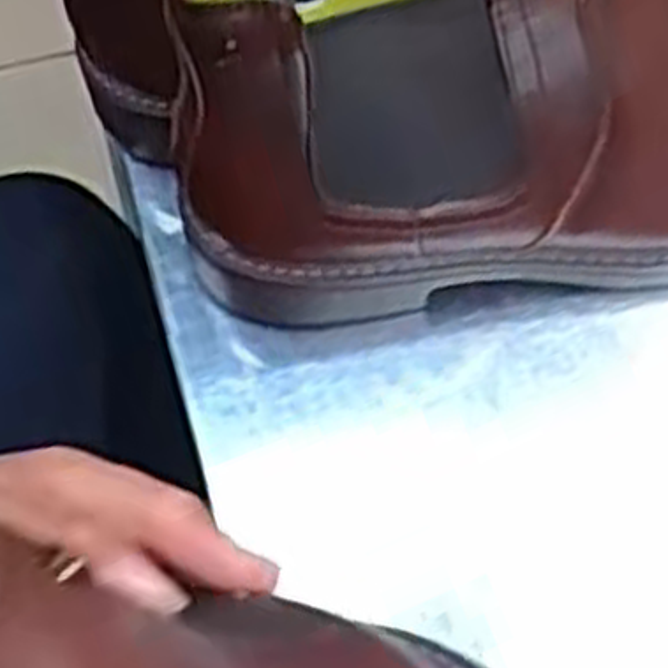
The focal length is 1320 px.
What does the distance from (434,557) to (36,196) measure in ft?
0.80

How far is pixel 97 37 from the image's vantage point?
44.3 centimetres

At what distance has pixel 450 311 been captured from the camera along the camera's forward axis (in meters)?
0.47

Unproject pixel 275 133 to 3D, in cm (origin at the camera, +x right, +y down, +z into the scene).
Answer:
(-1.7, -5.9, 39.2)

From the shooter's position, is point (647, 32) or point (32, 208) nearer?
point (647, 32)

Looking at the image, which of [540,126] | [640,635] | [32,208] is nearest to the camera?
[540,126]

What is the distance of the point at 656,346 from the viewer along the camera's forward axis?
457mm

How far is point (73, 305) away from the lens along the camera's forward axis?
22.08 inches

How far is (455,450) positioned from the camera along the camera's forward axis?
1.514ft

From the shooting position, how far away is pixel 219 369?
46.3 centimetres

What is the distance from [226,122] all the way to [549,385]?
14.9 cm

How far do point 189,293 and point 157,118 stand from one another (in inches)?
2.45

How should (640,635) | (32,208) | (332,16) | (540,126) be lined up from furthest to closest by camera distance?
(32,208) > (640,635) > (540,126) > (332,16)

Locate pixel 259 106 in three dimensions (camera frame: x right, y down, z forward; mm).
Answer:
(-21, -66, 385)

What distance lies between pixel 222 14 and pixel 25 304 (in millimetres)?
250

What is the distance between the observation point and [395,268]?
0.45m

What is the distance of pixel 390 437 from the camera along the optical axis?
462mm

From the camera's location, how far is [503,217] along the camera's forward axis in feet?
1.41

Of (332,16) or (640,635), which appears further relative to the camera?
(640,635)

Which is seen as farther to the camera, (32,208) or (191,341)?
(32,208)

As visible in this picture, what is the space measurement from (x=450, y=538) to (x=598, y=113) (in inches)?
6.02

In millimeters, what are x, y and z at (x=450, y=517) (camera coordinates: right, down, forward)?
(41, 64, 461)

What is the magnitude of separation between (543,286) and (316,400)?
9.0 cm
